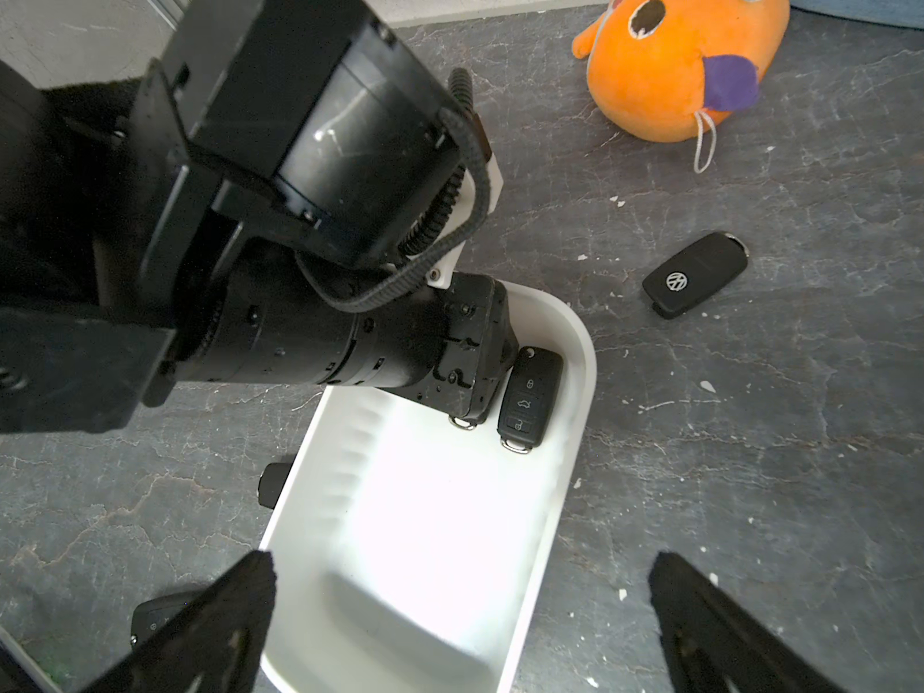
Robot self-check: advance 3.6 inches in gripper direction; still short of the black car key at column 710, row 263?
yes
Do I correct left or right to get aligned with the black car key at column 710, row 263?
right
